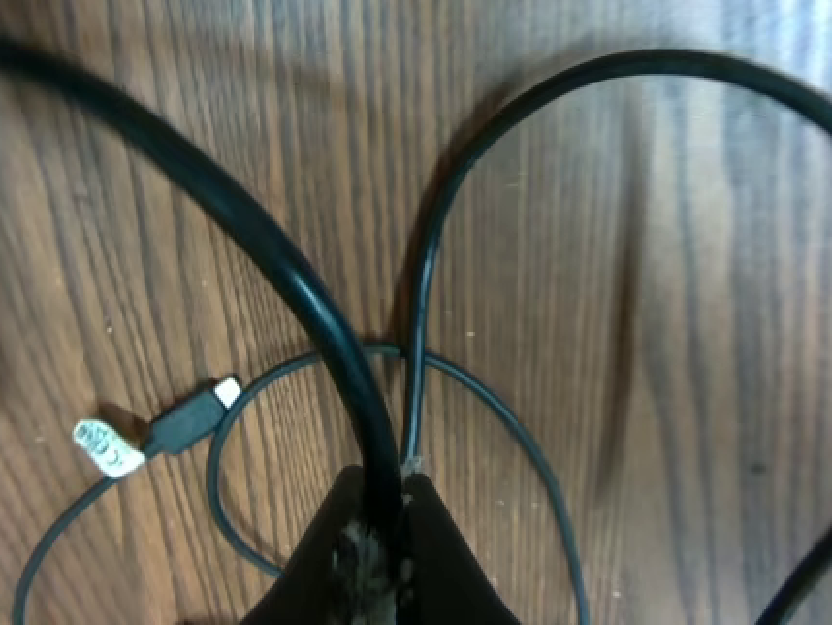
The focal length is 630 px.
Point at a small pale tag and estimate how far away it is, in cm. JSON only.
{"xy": [97, 439], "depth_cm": 17.5}
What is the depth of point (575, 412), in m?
0.18
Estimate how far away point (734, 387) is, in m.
0.18
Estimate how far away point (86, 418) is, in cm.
18.4
